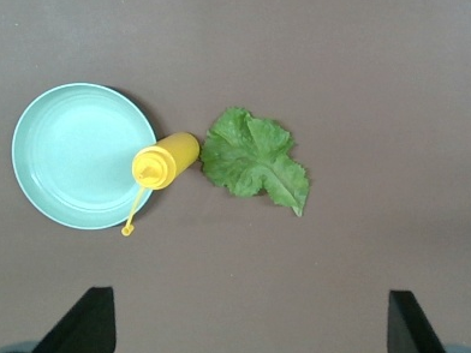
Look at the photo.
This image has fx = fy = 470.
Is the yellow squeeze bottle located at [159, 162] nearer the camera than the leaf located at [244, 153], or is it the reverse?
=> The yellow squeeze bottle sits closer.
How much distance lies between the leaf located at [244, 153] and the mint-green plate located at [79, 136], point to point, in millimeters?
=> I'd say 226 mm.
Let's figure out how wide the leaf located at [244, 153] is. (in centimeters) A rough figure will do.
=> 14 cm or so.
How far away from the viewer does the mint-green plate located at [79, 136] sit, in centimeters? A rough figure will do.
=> Its depth is about 63 cm.
